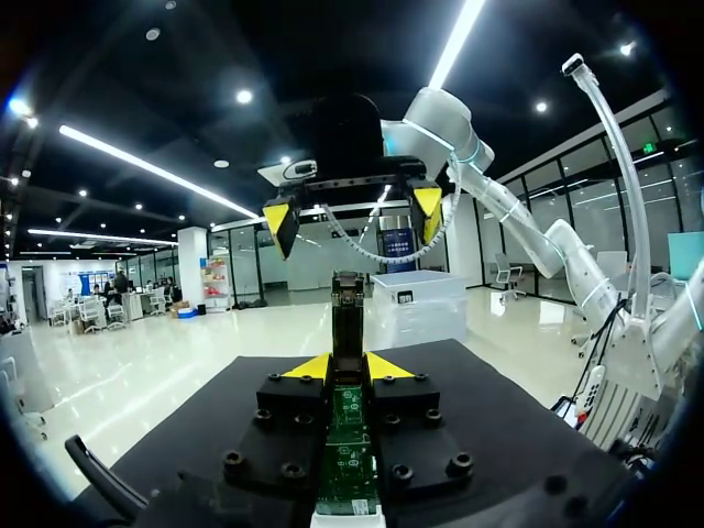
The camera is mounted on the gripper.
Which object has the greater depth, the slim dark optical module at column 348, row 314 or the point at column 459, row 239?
The point at column 459, row 239

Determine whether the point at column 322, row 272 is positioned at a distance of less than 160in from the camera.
No

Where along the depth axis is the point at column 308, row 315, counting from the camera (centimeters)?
458.4cm

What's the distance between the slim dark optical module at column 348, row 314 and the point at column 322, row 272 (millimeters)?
5631mm

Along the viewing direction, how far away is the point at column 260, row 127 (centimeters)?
229.2cm

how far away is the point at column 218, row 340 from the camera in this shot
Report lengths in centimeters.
310.4cm

